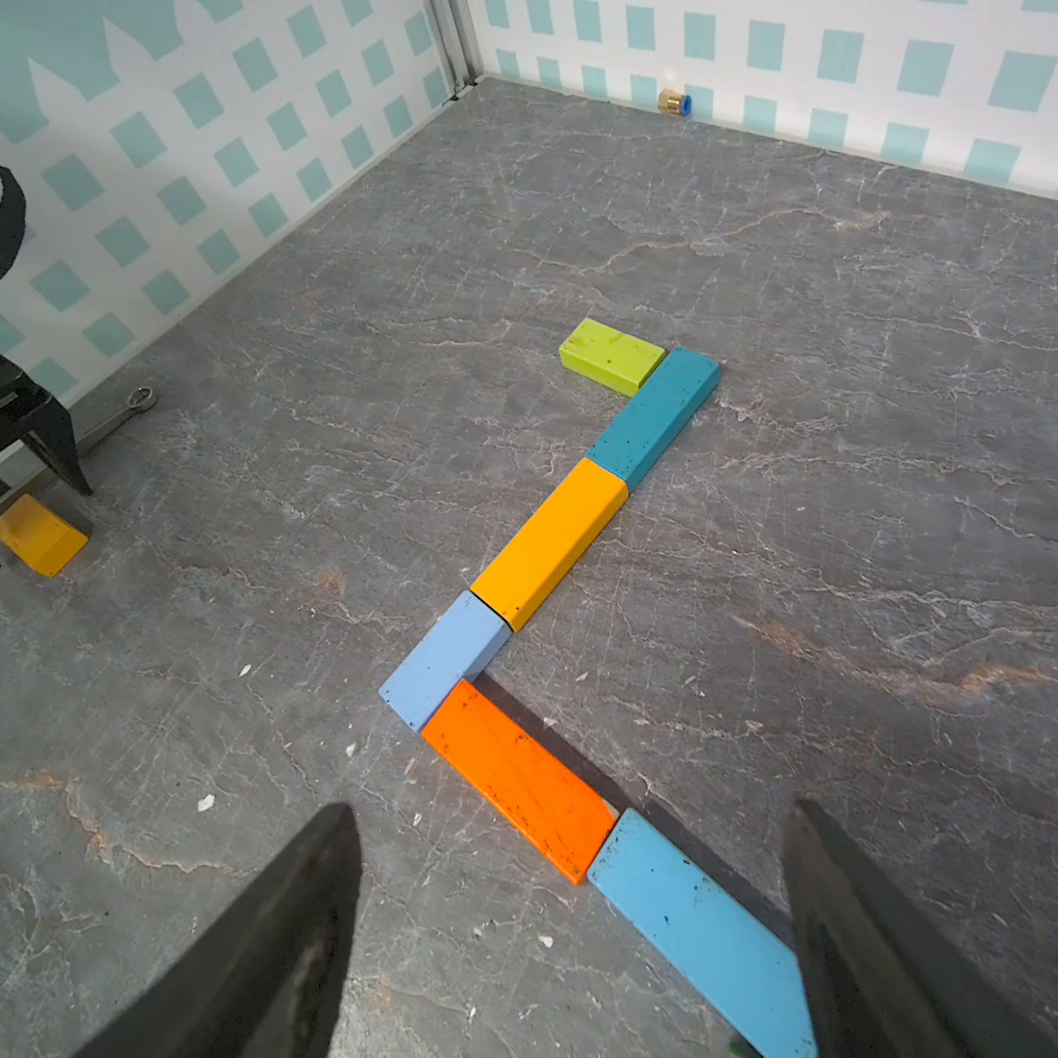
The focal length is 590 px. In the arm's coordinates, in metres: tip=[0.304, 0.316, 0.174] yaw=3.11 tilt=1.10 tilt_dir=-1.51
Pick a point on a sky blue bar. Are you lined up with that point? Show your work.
Sky blue bar: pixel (706, 935)
Where the gripper would land if it went straight down: (649, 918)
Gap right in the picture ≈ 0.020 m
Gap up in the picture ≈ -0.004 m
Picture right, in the arm's axes = (cos(yaw), sin(yaw)) = (cos(3.11), sin(3.11)) = (-1.000, 0.032)
Picture up, in the arm's axes = (-sin(yaw), cos(yaw)) = (-0.032, -1.000)
Move = gap right × picture right + gap up × picture up = 0.020 × (-1.000, 0.032) + (-0.004) × (-0.032, -1.000) = (-0.020, 0.005) m
Goal = tip + move = (0.304, 0.316) + (-0.020, 0.005) = (0.284, 0.321) m
Distance to move = √((-0.020)² + 0.005²) = 0.021 m
Lined up (within 0.02 m)? 0.021 ≥ 0.02, so no
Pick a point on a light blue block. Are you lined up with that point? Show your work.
Light blue block: pixel (465, 637)
Where the gripper would land if it went straight down: (649, 918)
Gap right in the picture ≈ -0.079 m
Gap up in the picture ≈ 0.106 m
Picture right, in the arm's axes = (cos(yaw), sin(yaw)) = (cos(3.11), sin(3.11)) = (-1.000, 0.032)
Picture up, in the arm's axes = (-sin(yaw), cos(yaw)) = (-0.032, -1.000)
Move = gap right × picture right + gap up × picture up = -0.079 × (-1.000, 0.032) + 0.106 × (-0.032, -1.000) = (0.076, -0.109) m
Goal = tip + move = (0.304, 0.316) + (0.076, -0.109) = (0.380, 0.207) m
Distance to move = √(0.076² + (-0.109)²) = 0.133 m
Lined up (within 0.02 m)? 0.133 ≥ 0.02, so no
